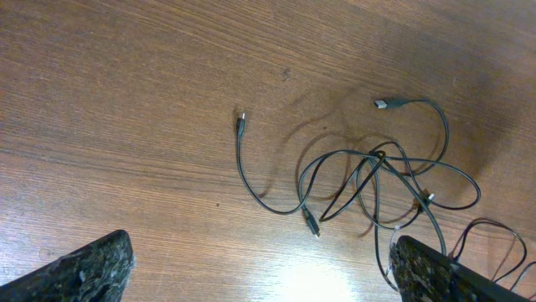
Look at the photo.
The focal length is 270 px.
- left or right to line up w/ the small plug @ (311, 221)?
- Right.
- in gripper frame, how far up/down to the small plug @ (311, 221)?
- Down by 170 millimetres.
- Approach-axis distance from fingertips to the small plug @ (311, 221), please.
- 212 millimetres.
